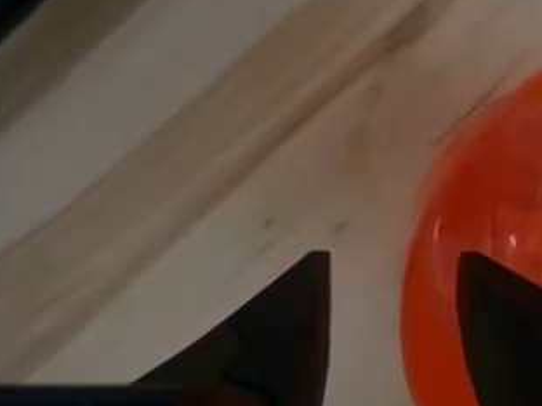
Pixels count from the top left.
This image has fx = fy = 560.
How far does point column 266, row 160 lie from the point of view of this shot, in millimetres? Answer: It's 153 millimetres away.
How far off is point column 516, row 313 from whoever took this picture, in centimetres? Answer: 7.5 centimetres or so.
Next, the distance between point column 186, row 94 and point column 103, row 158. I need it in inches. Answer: About 1.1 inches.
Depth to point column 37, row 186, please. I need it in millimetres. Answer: Its depth is about 159 millimetres.
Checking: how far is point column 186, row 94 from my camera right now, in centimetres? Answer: Point column 186, row 94 sits about 15.0 centimetres away.
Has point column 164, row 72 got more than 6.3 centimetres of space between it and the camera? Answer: yes
